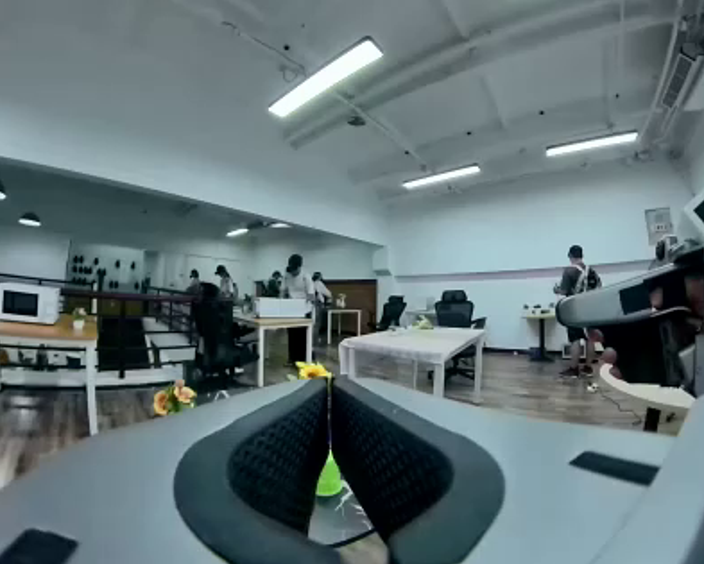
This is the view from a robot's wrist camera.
Operator: As seen in the photo, which lies farther from the camera: the point at [104, 138] or the point at [131, 269]? Tell me briefly.
Robot: That would be the point at [131, 269].
Operator: What's the z-distance of the point at [145, 396] from the camera, in metres? A rough figure will do. Tell me briefly.
Robot: Estimated at 2.2 m.
Operator: What depth does the camera see the point at [133, 76] at, in metres? A rough figure will do. Tell me briefly.
Robot: 1.9 m.
Operator: Depth check: which is nearer the camera, the point at [466, 101] or the point at [461, 138]? Tell me briefly.
Robot: Should be the point at [466, 101].
